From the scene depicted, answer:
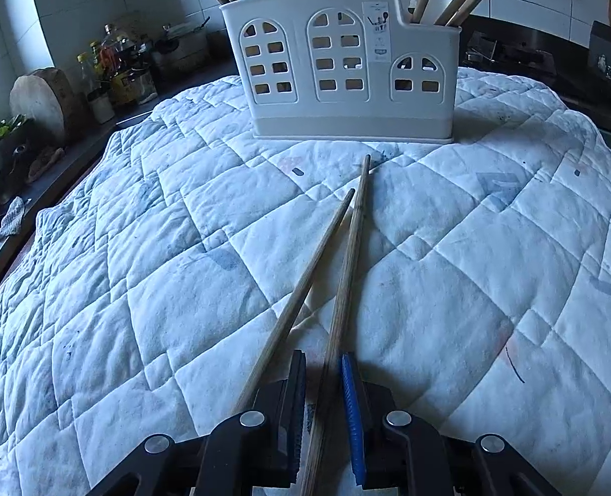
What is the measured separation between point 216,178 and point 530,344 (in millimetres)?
252

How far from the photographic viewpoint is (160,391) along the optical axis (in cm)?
12.8

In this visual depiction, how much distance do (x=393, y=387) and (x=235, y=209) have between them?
0.157 meters

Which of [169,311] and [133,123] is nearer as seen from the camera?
[169,311]

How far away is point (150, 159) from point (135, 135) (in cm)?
12.6

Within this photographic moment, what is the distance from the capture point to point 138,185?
0.939 feet

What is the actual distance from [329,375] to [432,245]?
0.309 ft

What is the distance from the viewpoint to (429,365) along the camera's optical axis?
11.7 centimetres

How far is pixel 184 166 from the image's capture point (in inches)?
11.27

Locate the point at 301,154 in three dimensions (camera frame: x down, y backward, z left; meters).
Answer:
(-0.079, -0.256, 0.004)

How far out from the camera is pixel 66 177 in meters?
0.531

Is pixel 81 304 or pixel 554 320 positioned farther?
pixel 81 304

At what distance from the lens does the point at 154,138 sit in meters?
0.383

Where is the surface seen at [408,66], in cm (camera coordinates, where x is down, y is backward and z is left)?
(-14.6, -20.4, -7.8)

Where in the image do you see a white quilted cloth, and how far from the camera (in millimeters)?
(497,263), 148 millimeters

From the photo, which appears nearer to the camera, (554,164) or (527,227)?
(527,227)

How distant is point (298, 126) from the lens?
272 mm

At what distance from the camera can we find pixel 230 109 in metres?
0.389
